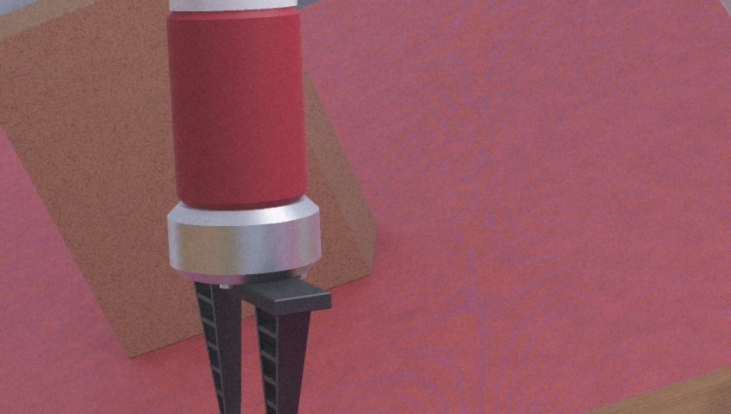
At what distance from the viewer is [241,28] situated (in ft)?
1.82

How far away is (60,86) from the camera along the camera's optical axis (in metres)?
3.12

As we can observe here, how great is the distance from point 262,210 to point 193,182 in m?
0.03

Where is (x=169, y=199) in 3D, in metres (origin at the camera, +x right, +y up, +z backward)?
(-0.401, 0.015, -3.204)

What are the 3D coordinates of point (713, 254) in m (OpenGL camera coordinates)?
(0.608, -0.084, -2.741)

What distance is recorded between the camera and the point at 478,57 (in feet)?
13.80

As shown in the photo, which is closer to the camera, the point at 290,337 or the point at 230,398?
the point at 290,337

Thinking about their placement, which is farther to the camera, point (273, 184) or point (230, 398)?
point (230, 398)

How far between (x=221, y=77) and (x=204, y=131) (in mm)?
21

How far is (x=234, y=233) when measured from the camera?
0.56 meters

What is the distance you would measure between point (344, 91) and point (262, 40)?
3871mm

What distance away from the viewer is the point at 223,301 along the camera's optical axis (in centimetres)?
61.7

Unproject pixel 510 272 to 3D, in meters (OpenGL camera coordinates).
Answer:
(0.278, -0.125, -3.001)

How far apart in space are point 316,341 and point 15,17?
2.998ft

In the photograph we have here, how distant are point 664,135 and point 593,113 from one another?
293 mm

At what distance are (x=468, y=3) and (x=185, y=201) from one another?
417.9 centimetres

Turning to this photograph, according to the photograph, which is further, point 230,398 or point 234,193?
point 230,398

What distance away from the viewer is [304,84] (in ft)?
10.70

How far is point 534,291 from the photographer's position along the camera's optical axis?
2.89 metres

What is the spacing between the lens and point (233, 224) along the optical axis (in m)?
0.56

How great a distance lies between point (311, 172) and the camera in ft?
10.36
